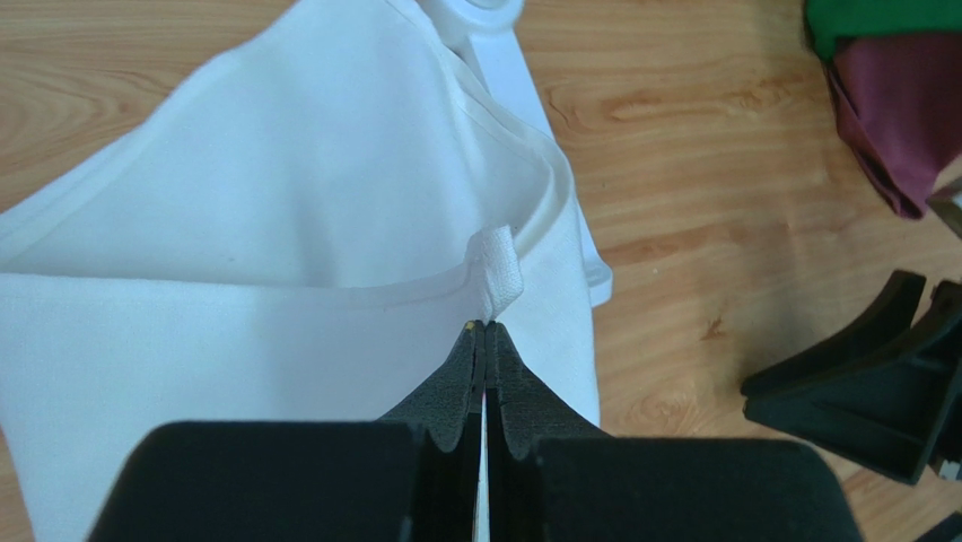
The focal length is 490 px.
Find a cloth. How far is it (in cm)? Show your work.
Pixel: (897, 72)
Edge pixels: (894, 36), (894, 210)
Size in the image = 210 − 36 = 174 px
True size ≈ 14.1 cm
Depth = focal length × true size / size in the image = 490 × 14.1 / 174 = 39.7 cm
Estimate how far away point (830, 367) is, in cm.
30.3
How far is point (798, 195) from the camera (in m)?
0.379
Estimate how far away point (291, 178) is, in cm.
23.6
